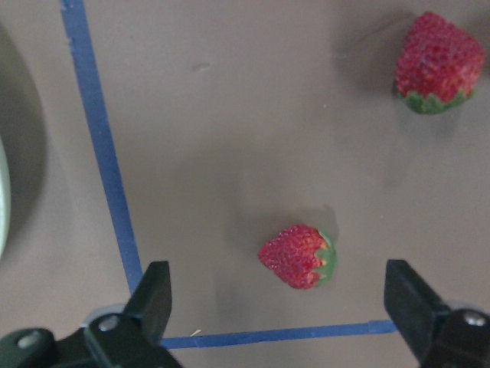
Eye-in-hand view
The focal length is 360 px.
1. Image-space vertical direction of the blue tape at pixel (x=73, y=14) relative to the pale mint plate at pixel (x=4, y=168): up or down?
Up.
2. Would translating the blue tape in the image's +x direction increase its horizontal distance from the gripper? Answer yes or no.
No.
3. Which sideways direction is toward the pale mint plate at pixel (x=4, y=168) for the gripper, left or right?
Left.
